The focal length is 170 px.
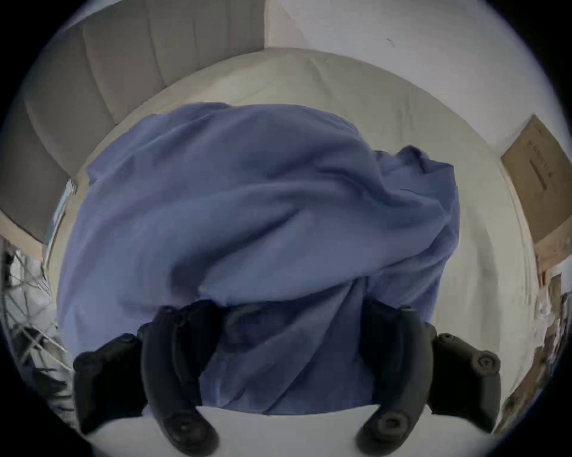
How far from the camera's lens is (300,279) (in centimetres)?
8.5

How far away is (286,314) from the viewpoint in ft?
0.289

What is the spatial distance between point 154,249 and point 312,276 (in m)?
0.110

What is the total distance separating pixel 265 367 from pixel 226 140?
0.146 m

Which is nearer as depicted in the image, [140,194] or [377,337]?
[377,337]

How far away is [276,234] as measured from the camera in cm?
9.2

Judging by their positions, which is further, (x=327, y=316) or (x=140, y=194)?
(x=140, y=194)

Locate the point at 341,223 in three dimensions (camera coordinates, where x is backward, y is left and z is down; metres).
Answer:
(-0.096, -0.032, -0.003)

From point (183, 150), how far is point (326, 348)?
17.0 cm

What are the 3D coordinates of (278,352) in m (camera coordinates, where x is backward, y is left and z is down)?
(-0.077, 0.004, 0.067)

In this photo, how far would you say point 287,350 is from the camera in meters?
0.078

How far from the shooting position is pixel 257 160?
0.107m

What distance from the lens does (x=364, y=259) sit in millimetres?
89

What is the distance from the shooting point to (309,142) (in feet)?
0.337

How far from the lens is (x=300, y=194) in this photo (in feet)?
0.324

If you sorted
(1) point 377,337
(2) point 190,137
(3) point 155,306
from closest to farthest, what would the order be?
(1) point 377,337 → (3) point 155,306 → (2) point 190,137

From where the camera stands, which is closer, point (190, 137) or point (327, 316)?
point (327, 316)

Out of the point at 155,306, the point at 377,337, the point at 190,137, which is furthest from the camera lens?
the point at 190,137

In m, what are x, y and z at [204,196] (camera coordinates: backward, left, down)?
(-0.101, 0.054, -0.021)

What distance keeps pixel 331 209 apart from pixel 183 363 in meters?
0.109

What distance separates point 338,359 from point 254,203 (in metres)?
0.103

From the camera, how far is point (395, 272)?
0.304 feet

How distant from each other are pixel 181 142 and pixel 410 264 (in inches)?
7.68
